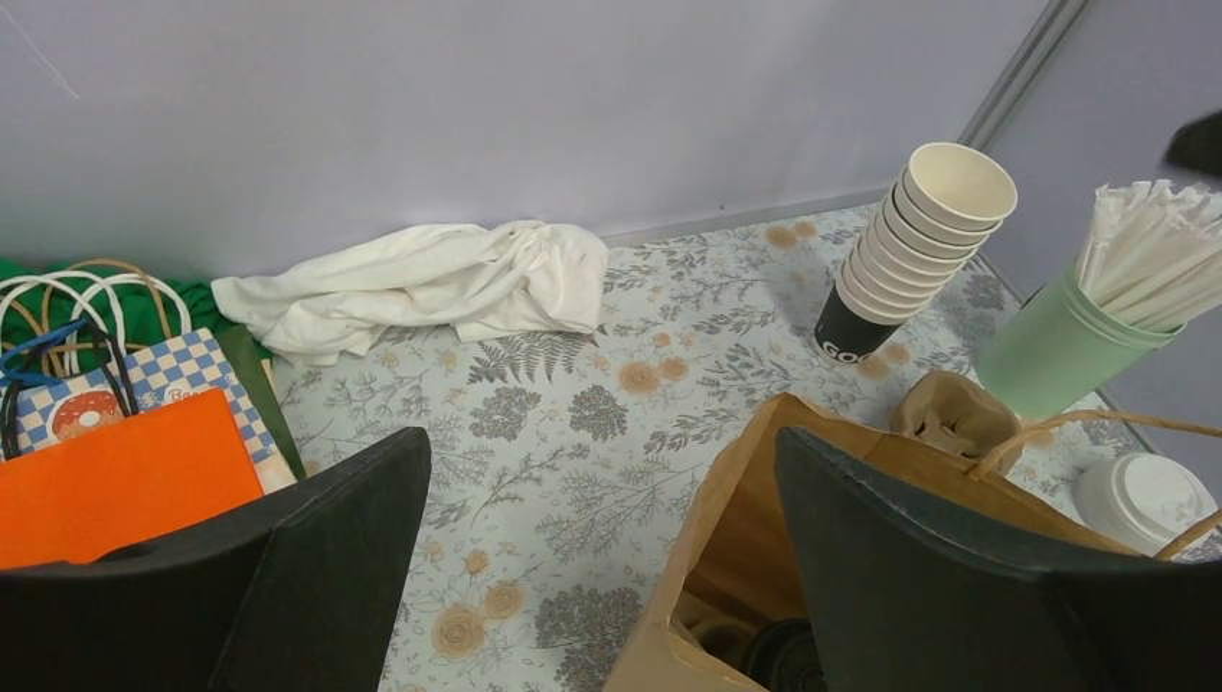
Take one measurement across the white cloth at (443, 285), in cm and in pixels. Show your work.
True span ≈ 38.6 cm
Edge pixels: (223, 313), (606, 266)
Apparent span = √((606 − 223)² + (313 − 266)²) = 386 px
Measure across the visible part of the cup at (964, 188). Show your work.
True span ≈ 8.7 cm
Edge pixels: (909, 161), (1011, 212)
Apparent span = √((1011 − 909)² + (212 − 161)²) = 114 px
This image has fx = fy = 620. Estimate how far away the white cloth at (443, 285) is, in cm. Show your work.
Distance = focal length × true span ÷ apparent span = 620 × 38.6 ÷ 386 = 62.0 cm
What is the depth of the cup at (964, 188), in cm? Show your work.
Distance = focal length × true span ÷ apparent span = 620 × 8.7 ÷ 114 = 47.3 cm
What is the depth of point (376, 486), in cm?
11.3
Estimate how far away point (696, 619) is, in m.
0.488
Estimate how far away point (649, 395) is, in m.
0.631
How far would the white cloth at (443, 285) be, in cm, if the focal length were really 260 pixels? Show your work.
Distance = focal length × true span ÷ apparent span = 260 × 38.6 ÷ 386 = 26.0 cm
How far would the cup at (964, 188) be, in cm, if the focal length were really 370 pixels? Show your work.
Distance = focal length × true span ÷ apparent span = 370 × 8.7 ÷ 114 = 28.2 cm
